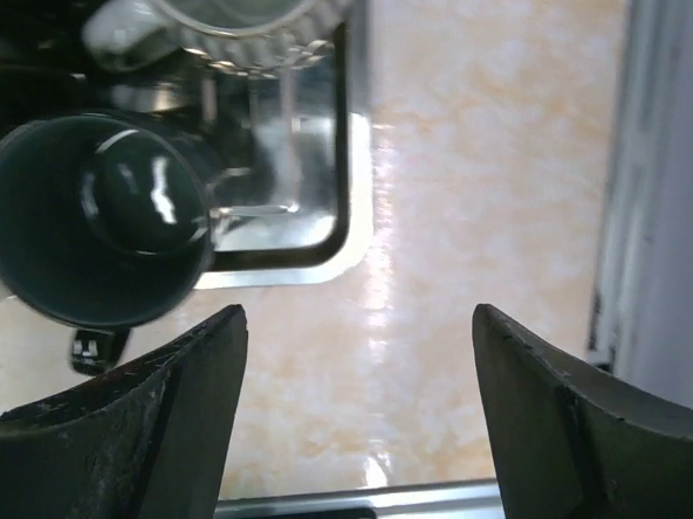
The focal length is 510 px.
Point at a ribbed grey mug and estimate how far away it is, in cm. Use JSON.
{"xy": [249, 11], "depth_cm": 26.4}
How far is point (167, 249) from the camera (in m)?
0.284
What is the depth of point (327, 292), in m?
0.315
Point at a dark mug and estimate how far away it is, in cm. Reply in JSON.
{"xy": [94, 202], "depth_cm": 27.3}
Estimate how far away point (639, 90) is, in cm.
31.8
